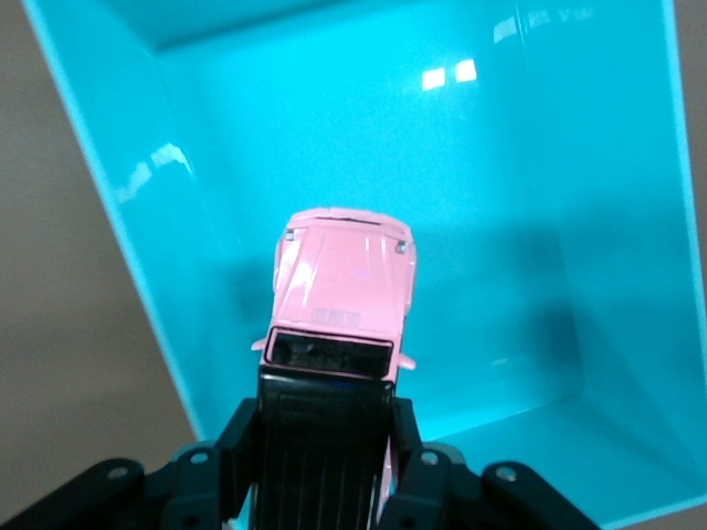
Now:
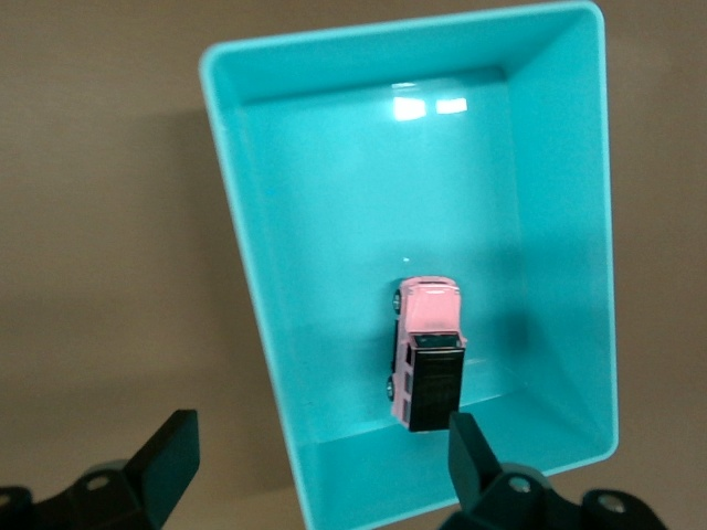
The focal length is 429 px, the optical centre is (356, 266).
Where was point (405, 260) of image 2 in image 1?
hidden
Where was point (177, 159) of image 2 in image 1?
[27, 122]
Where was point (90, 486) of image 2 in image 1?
on the gripper
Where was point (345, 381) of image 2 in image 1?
hidden
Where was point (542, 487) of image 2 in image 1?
on the gripper
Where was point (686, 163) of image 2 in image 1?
out of view
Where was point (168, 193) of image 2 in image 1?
[23, 172]
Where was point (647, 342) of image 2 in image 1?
out of view
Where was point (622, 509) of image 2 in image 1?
on the gripper
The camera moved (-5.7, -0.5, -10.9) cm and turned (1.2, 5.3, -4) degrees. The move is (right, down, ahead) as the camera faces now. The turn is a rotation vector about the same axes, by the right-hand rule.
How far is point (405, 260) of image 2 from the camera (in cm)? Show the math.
Match in image 1: hidden, so can't triangulate
Estimated depth ≈ 37.1 cm
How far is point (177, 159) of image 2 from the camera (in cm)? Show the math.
Match in image 1: (27, 122)
Lens distortion: small
With the camera's turn undone = (27, 122) rotated by (-1.2, -5.3, 4) degrees = (-26, 95)
Parallax in x = -26 - 177 = -203 px
Pixels from centre = -26 - 356 = -382 px
Depth = (focal length · move right - pixels from centre · move ahead) / parallax = (429 · (-5.7) - (-382) · (-10.9)) / (-203) = (-2445.3 - 4163.8) / (-203) = -6609.1 / (-203) = 32.6 cm
